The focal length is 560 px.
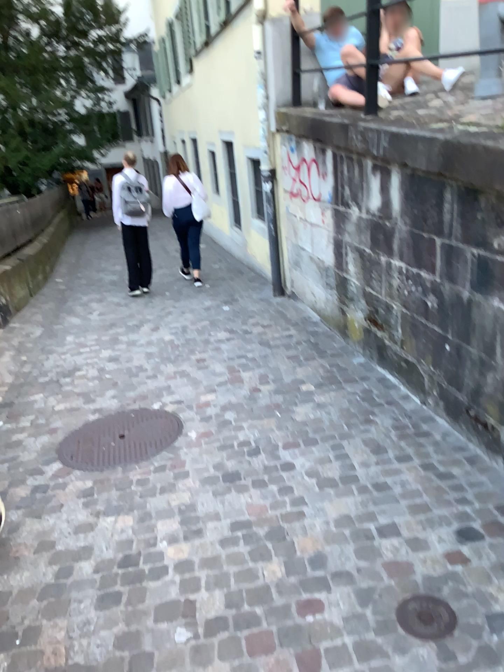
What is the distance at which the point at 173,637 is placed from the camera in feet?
6.01

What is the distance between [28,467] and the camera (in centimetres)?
309

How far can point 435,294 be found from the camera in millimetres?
2896

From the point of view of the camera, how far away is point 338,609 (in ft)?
6.13

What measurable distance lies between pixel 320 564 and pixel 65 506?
1.28 m

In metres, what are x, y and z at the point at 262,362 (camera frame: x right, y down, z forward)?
(0.09, 0.25, 4.19)

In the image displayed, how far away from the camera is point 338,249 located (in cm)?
425

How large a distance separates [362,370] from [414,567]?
1897 millimetres

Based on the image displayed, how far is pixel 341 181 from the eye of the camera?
397cm

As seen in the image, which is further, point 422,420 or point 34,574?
point 422,420

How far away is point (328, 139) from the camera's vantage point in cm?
397

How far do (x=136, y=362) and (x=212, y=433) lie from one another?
155cm

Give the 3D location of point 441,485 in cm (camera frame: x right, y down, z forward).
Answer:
(84, 69, 245)

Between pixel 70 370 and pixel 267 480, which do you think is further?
pixel 70 370

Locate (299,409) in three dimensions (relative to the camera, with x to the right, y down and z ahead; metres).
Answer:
(0.29, 0.49, 3.37)

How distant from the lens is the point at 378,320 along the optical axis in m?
3.75

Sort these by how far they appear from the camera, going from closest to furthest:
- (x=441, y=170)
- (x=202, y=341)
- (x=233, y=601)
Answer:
(x=233, y=601)
(x=441, y=170)
(x=202, y=341)

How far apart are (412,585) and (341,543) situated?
320mm

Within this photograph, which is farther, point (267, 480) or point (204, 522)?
point (267, 480)

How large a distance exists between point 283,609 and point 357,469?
2.92 ft

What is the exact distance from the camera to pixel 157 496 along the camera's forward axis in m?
2.64

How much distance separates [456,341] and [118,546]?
1.84m

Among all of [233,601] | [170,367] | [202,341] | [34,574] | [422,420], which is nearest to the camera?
[233,601]
